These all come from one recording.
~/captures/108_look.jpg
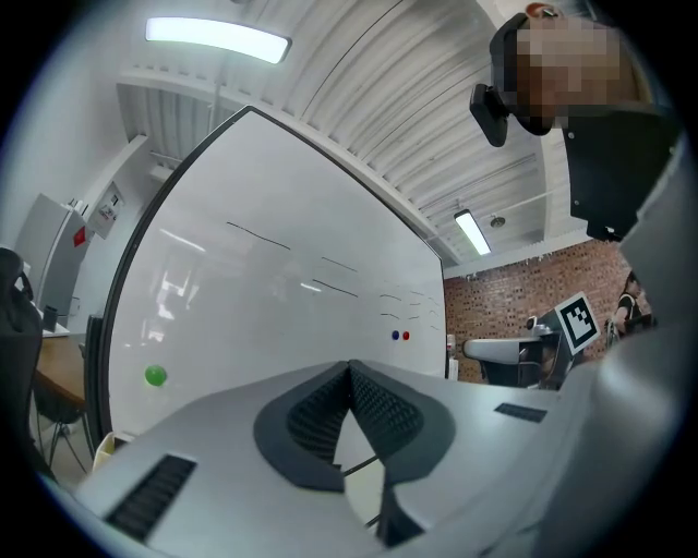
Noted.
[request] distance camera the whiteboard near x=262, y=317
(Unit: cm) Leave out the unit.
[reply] 27.1
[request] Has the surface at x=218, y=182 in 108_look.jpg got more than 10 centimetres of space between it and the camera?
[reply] Yes
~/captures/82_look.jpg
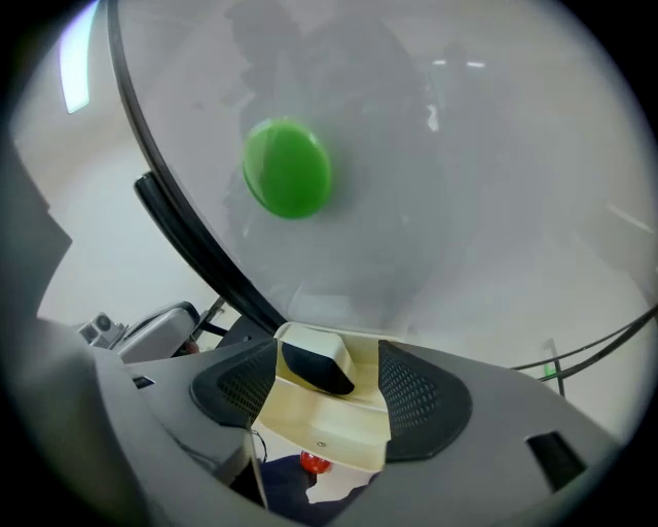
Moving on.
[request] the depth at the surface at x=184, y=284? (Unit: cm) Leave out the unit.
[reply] 167.4
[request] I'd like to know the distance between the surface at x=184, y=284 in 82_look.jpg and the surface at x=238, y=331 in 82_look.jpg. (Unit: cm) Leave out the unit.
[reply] 166.3
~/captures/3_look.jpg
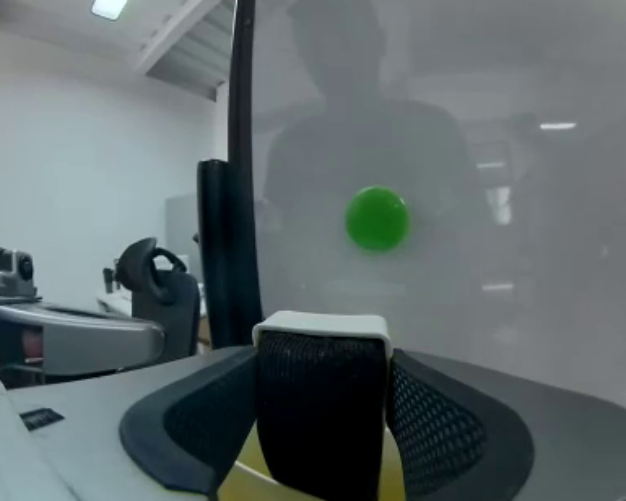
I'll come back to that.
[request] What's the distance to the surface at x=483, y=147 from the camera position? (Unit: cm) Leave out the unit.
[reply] 9.3
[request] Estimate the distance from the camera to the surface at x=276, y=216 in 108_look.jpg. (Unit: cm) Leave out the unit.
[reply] 32.7
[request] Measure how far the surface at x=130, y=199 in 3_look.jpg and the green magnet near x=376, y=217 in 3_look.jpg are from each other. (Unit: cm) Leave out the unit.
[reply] 261.9
